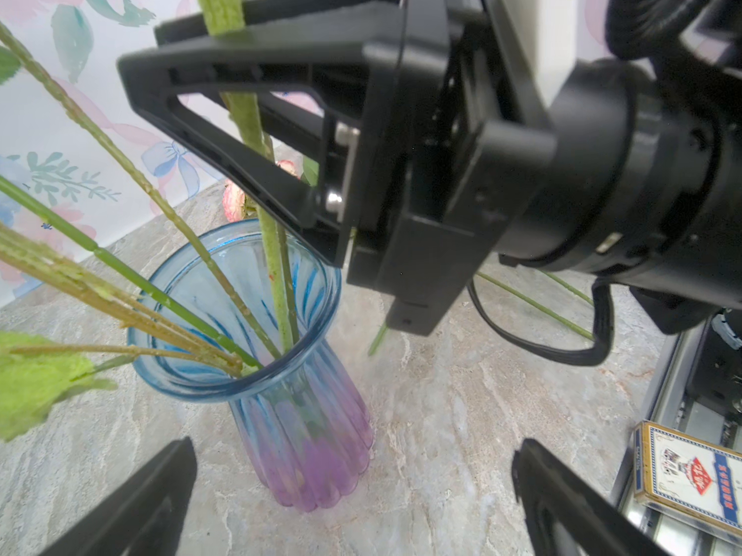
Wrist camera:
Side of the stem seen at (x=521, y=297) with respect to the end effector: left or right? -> The answer is right.
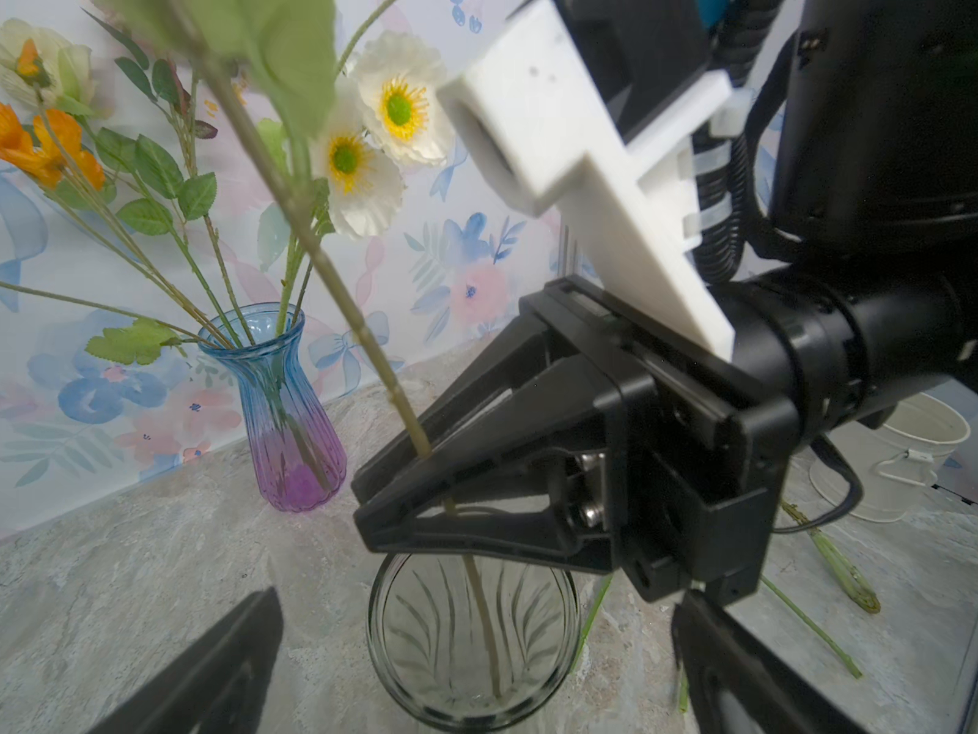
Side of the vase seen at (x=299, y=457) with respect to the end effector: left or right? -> The answer is left.
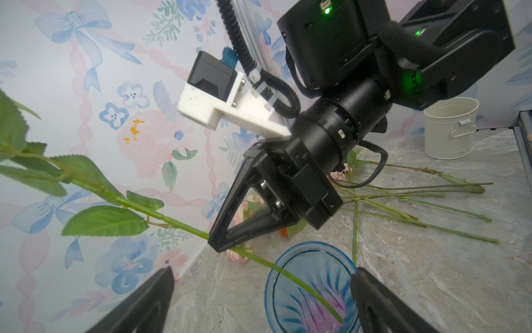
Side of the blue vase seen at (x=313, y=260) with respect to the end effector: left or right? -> The answer is right.
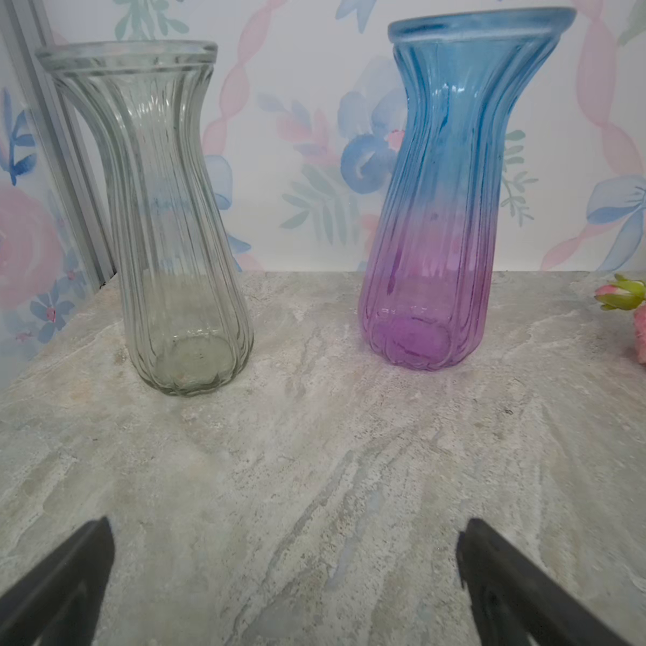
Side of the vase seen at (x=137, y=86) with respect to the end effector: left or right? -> The answer is left.
